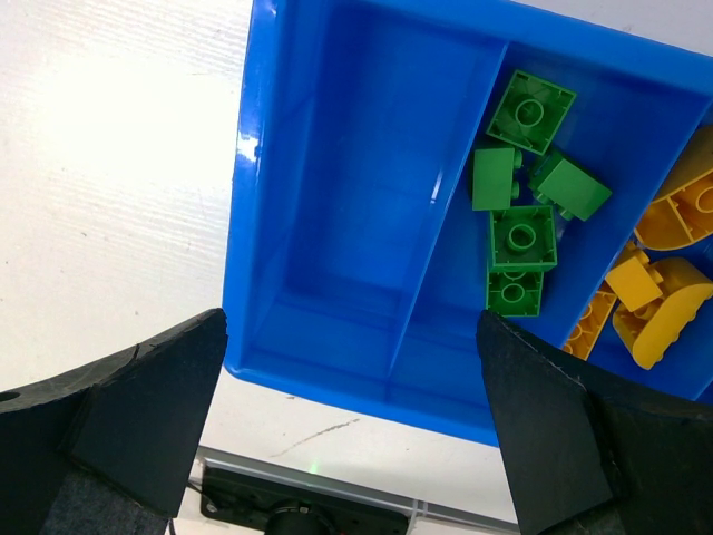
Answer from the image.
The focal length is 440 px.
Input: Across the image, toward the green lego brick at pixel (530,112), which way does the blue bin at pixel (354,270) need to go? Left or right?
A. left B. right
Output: B. right
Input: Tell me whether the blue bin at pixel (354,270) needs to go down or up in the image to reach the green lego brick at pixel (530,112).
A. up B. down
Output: A. up
